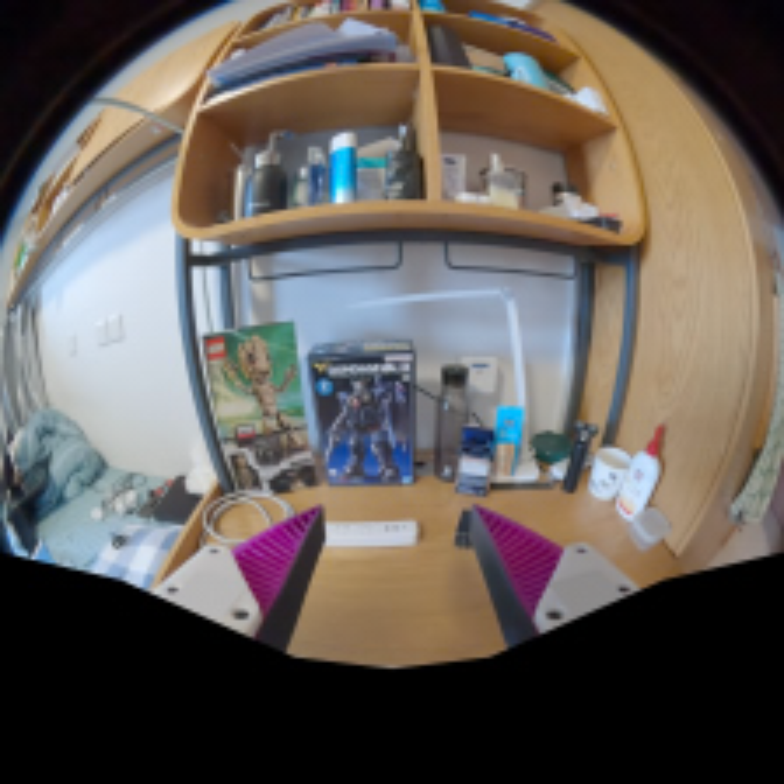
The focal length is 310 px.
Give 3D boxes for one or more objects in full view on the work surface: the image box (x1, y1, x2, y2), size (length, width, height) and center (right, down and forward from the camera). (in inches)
1. white power strip: [326, 522, 420, 546], [6.4, 1.6, 1.1], [-1.4, 10.0, 19.7] in

